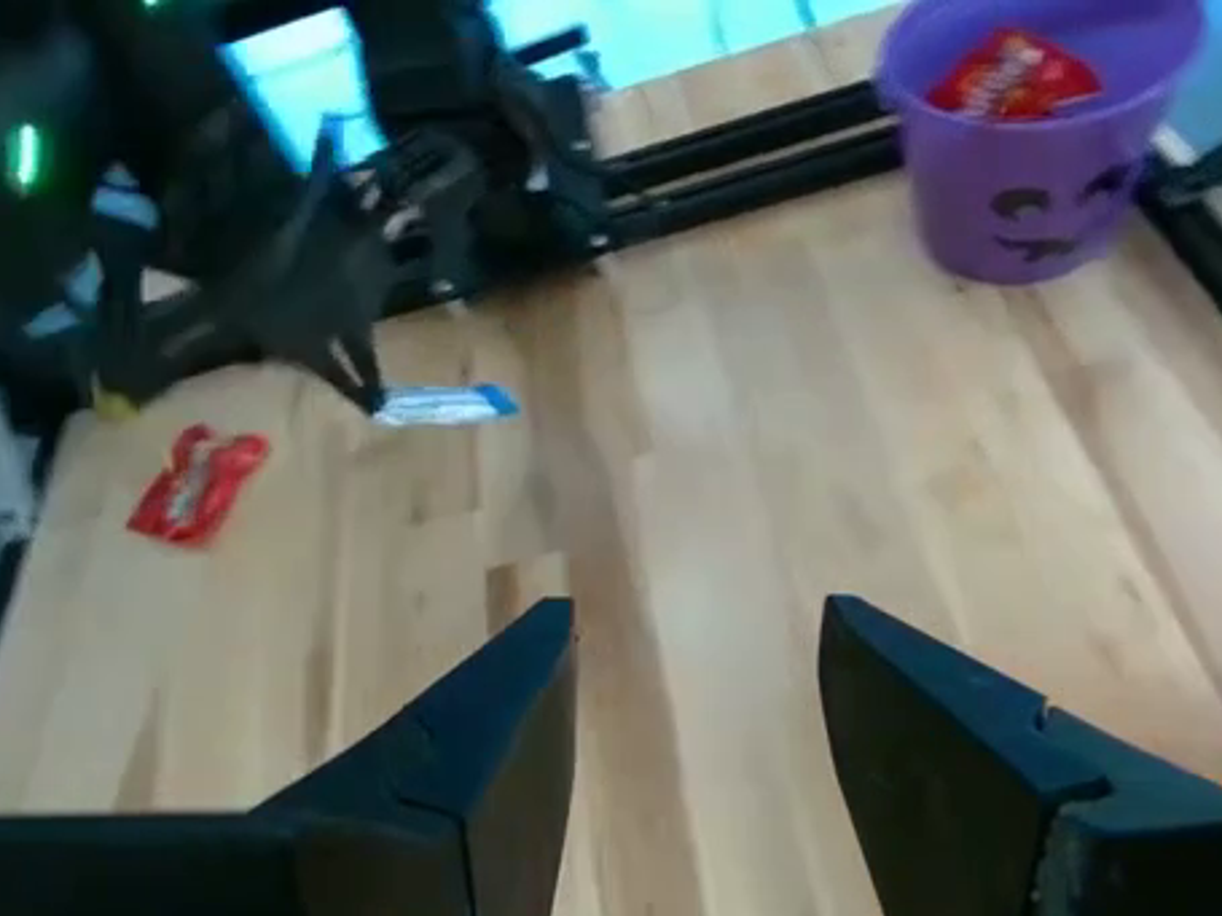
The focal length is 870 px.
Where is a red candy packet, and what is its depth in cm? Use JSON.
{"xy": [186, 506], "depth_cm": 54.8}
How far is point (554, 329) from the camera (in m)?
0.561
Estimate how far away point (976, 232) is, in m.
0.469
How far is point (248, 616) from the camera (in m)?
0.495
